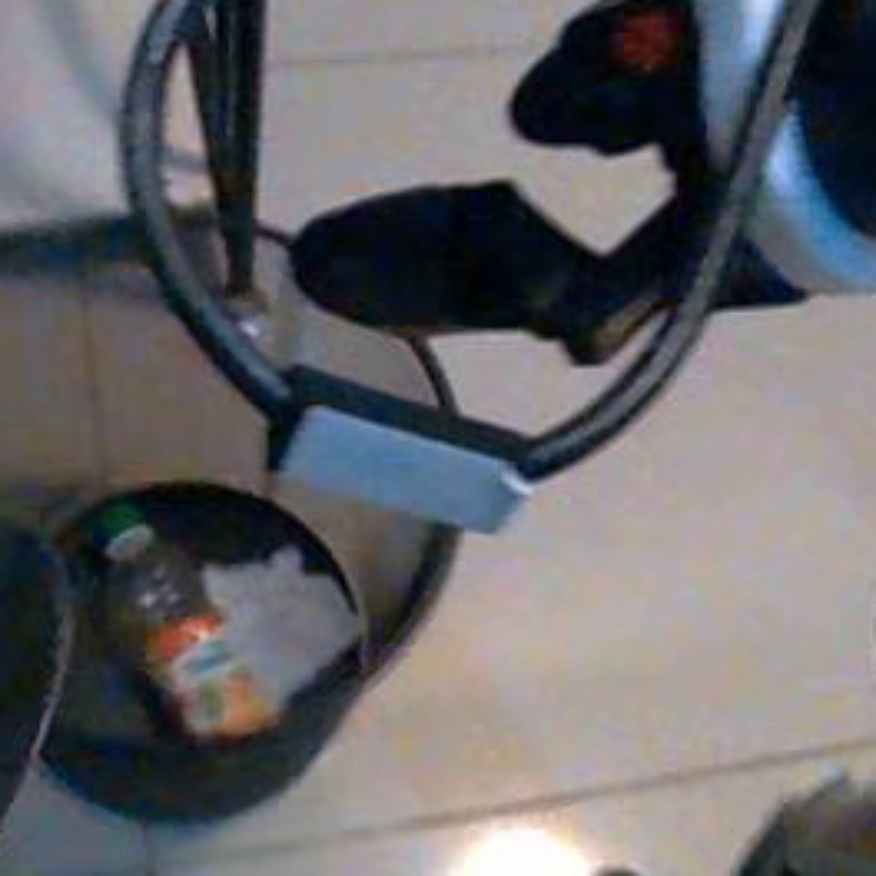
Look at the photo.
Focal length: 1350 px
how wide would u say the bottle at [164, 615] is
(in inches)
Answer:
2.1in
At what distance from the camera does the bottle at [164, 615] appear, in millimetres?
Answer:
The bottle at [164, 615] sits about 714mm away.
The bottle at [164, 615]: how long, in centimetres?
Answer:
14.0cm or so.
